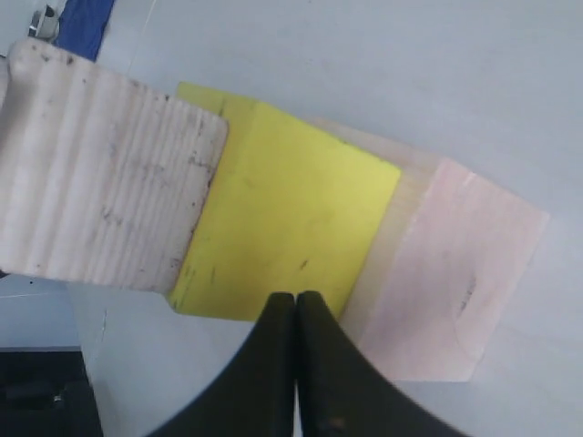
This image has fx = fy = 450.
Operator: In this picture, how far from the camera is the spot at pixel (174, 362)?
Options: 0.86 meters | 0.39 meters
Robot: 0.39 meters
Operator: Can you tell how far the spot at pixel (360, 383) is from the camera?
Options: 0.22 meters | 0.07 meters | 0.13 meters
Robot: 0.07 meters
Operator: If I'm looking through this camera, how far away is the spot at pixel (162, 194)?
Options: 0.16 meters | 0.08 meters | 0.11 meters | 0.22 meters
Robot: 0.11 meters
Operator: If you stretched a string from the spot at pixel (360, 383) straight to the spot at pixel (162, 194), how long would it be?
Options: 0.10 meters | 0.06 meters
Robot: 0.06 meters
Operator: distance camera the spot at pixel (34, 65)
Options: 0.04 meters | 0.09 meters
Robot: 0.09 meters
Operator: Which sits in front relative to the camera, the spot at pixel (338, 179) or the spot at pixel (85, 26)?
Options: the spot at pixel (338, 179) | the spot at pixel (85, 26)
Robot: the spot at pixel (338, 179)
Operator: how far away is the spot at pixel (371, 238) from the camera in this shot
Options: 0.07 meters | 0.14 meters
Robot: 0.14 meters
